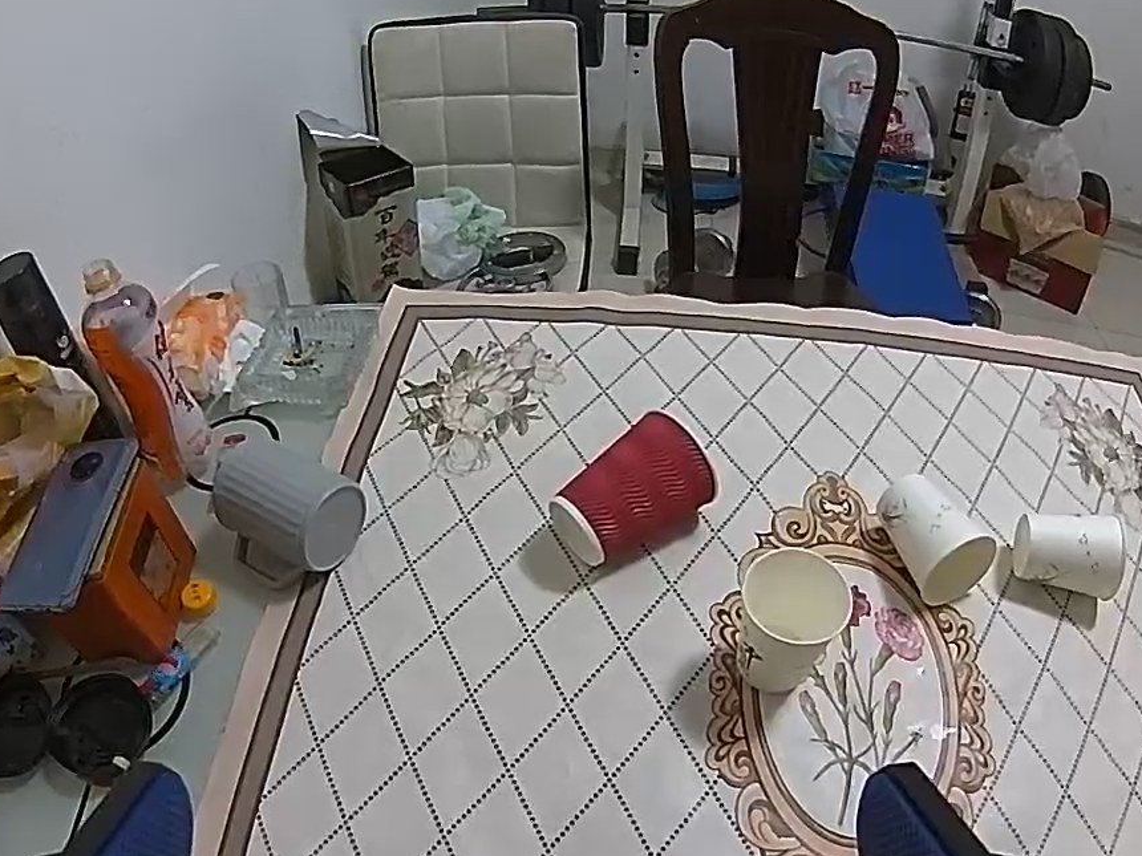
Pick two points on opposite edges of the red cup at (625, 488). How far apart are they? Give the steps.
Real span ≈ 7.7 cm
Edges: (597, 456), (664, 533)
Apparent span = sqrt((664 - 597)^2 + (533 - 456)^2) = 102 px
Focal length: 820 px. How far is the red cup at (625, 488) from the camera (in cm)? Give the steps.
Depth = focal length * real span / apparent span = 820 * 7.7 / 102 = 61.9 cm
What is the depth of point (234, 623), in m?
0.63
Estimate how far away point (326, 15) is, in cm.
115.3
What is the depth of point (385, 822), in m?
0.51
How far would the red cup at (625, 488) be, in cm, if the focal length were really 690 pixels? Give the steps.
Depth = focal length * real span / apparent span = 690 * 7.7 / 102 = 52.1 cm
